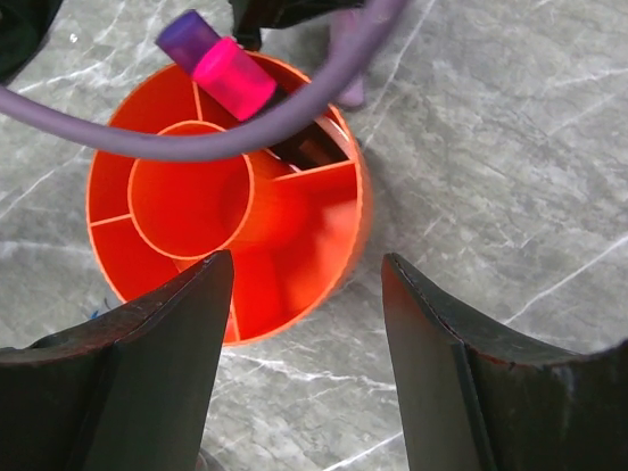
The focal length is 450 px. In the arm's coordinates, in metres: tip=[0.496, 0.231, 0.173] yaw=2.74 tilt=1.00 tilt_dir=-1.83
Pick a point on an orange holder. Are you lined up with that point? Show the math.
Orange holder: at (292, 226)
Going straight down, the gripper lands at: (341, 260)
Gap right in the image ≈ -0.036 m
Gap up in the image ≈ 0.018 m
Image right, in the arm's axes = (cos(yaw), sin(yaw)) = (cos(2.74), sin(2.74)) = (-0.920, 0.391)
Image up, in the arm's axes = (-sin(yaw), cos(yaw)) = (-0.391, -0.920)
Move = gap right · image right + gap up · image up = -0.036 · (-0.920, 0.391) + 0.018 · (-0.391, -0.920) = (0.026, -0.031) m
Goal = tip + move = (0.496, 0.231) + (0.026, -0.031) = (0.522, 0.200) m
Length of the move = √(0.026² + (-0.031)²) = 0.040 m
Lined up (within 0.02 m)? 0.040 ≥ 0.02, so no
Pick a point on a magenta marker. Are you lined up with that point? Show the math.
Magenta marker: at (226, 73)
Going straight down, the gripper lands at: (341, 260)
Gap right in the image ≈ -0.048 m
Gap up in the image ≈ 0.085 m
Image right, in the arm's axes = (cos(yaw), sin(yaw)) = (cos(2.74), sin(2.74)) = (-0.920, 0.391)
Image up, in the arm's axes = (-sin(yaw), cos(yaw)) = (-0.391, -0.920)
Move = gap right · image right + gap up · image up = -0.048 · (-0.920, 0.391) + 0.085 · (-0.391, -0.920) = (0.011, -0.097) m
Goal = tip + move = (0.496, 0.231) + (0.011, -0.097) = (0.507, 0.134) m
Length of the move = √(0.011² + (-0.097)²) = 0.098 m
Lined up (within 0.02 m)? 0.098 ≥ 0.02, so no
